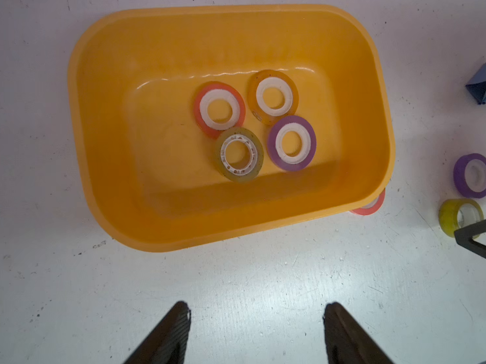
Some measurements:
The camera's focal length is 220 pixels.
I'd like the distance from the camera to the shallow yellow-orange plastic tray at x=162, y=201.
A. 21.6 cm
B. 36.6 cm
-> A
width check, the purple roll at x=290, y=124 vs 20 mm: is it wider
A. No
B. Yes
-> B
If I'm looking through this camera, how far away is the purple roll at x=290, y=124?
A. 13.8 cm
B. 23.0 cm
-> B
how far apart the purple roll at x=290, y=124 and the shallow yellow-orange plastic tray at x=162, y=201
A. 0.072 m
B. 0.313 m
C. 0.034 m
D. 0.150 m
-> D
